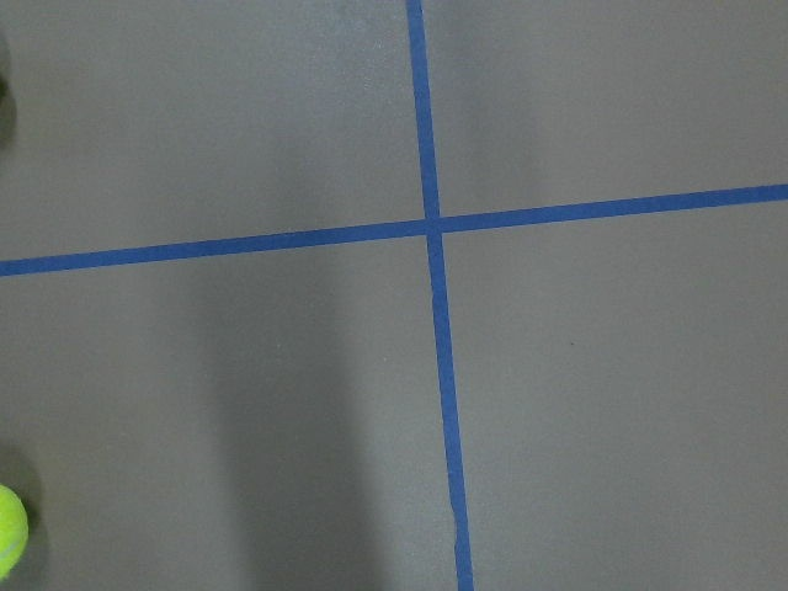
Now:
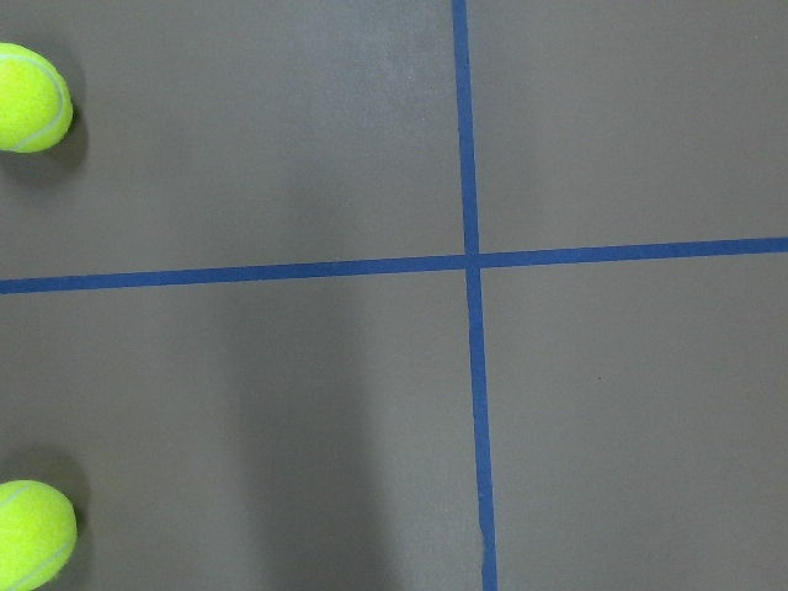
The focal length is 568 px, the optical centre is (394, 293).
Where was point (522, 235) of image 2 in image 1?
[485, 196]
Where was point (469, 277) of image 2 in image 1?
[431, 243]
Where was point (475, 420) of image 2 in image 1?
[443, 394]
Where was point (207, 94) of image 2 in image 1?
[142, 57]
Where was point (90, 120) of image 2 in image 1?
[17, 91]
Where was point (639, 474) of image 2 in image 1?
[616, 442]
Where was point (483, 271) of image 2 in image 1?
[444, 236]
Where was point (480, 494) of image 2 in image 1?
[451, 470]
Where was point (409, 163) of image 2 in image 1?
[362, 123]
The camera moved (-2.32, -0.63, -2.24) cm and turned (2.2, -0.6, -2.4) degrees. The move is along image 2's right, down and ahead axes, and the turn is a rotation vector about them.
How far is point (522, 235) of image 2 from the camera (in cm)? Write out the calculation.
Same point in image 1: (485, 196)
Lens distortion: small
With the camera's turn undone = (485, 196) rotated by (-2.2, 0.6, 2.4) degrees = (494, 222)
Disparity in x = 494 − 522 = -28 px
Pixels from centre = 494 − 394 = 100 px
Depth = (focal length × move right − pixels from centre × move ahead) ÷ disparity = (568 × (-2.32) − 100 × (-2.24)) ÷ (-28) = (-1317.76 − (-224)) ÷ (-28) = -1093.76 ÷ (-28) = 39.1 cm
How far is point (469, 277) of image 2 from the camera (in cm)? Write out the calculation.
Same point in image 1: (431, 243)
Lens distortion: small
With the camera's turn undone = (431, 243) rotated by (-2.2, 0.6, 2.4) degrees = (438, 267)
Disparity in x = 438 − 469 = -31 px
Pixels from centre = 438 − 394 = 44 px
Depth = (focal length × move right − pixels from centre × move ahead) ÷ disparity = (568 × (-2.32) − 44 × (-2.24)) ÷ (-31) = (-1317.76 − (-98.56)) ÷ (-31) = -1219.2 ÷ (-31) = 39.3 cm
